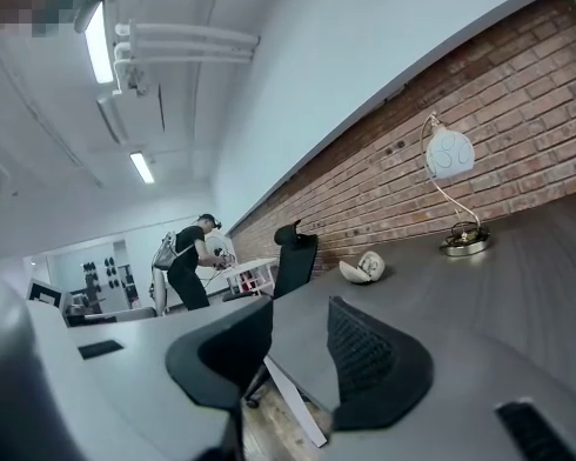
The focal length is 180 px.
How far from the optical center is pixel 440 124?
33.6 centimetres

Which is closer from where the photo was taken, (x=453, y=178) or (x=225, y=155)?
(x=453, y=178)

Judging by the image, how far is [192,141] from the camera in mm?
3015

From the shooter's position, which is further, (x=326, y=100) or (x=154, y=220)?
(x=154, y=220)

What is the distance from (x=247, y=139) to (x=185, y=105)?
1395 mm

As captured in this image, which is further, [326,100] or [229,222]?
[229,222]

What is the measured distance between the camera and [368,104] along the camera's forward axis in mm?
660

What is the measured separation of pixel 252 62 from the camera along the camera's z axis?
1.370 metres

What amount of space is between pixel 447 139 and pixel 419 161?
403 millimetres

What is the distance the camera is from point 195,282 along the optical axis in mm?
1656

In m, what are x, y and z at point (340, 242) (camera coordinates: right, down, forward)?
(0.377, 0.094, 1.248)

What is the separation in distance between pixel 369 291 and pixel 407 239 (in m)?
0.500

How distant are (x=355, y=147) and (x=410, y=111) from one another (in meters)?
0.373

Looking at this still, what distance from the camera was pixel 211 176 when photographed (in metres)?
4.518

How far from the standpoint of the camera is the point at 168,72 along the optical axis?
4.875 ft

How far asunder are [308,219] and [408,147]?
97.0 centimetres

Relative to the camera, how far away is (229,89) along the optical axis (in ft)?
6.668

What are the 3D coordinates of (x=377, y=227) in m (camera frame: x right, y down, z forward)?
(0.518, -0.009, 0.947)

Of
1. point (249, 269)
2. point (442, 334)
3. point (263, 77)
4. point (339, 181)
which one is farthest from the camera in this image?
point (249, 269)

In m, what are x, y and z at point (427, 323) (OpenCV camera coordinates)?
(0.238, 0.171, 0.243)

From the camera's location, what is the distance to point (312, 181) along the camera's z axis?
133.5cm

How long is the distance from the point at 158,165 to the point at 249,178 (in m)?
2.854

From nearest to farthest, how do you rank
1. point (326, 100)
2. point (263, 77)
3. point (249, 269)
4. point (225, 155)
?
point (326, 100) → point (263, 77) → point (249, 269) → point (225, 155)
